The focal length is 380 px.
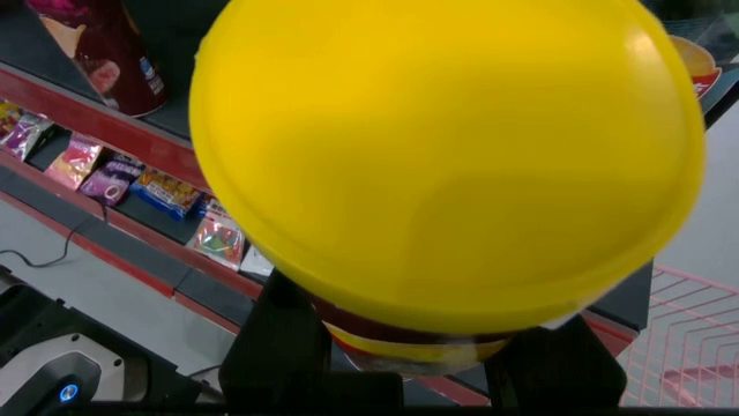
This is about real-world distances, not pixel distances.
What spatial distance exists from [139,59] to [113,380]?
0.312 meters

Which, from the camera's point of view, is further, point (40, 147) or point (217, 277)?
point (40, 147)

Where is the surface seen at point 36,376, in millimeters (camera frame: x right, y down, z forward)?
(-331, 166, 381)

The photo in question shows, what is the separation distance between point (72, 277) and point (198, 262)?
0.802 m

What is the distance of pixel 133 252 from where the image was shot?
3.960ft

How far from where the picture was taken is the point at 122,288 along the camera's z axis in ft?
4.035

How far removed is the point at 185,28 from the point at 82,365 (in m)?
0.404

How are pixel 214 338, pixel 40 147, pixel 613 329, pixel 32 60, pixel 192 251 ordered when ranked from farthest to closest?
pixel 214 338 > pixel 40 147 > pixel 192 251 > pixel 32 60 > pixel 613 329

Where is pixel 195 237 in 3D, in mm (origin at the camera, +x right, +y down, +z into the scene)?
(-352, 57, 774)

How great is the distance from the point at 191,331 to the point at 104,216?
47.4 centimetres

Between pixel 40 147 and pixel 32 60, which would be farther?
pixel 40 147

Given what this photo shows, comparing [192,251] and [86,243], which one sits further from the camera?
[86,243]

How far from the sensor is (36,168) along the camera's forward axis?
90.0 cm

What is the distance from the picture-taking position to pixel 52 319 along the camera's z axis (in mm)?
423

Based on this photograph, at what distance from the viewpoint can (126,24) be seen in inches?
12.71

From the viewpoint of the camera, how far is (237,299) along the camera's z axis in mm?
1130

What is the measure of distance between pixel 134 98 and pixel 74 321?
0.851 feet

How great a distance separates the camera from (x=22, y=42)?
1.531 ft

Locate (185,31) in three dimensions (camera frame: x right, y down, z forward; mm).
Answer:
(-229, -222, 474)

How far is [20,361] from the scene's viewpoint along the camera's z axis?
38.7 cm

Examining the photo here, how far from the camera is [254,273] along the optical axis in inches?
28.91

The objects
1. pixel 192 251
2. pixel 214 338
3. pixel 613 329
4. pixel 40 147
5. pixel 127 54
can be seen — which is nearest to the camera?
pixel 613 329

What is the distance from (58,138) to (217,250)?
58.7cm
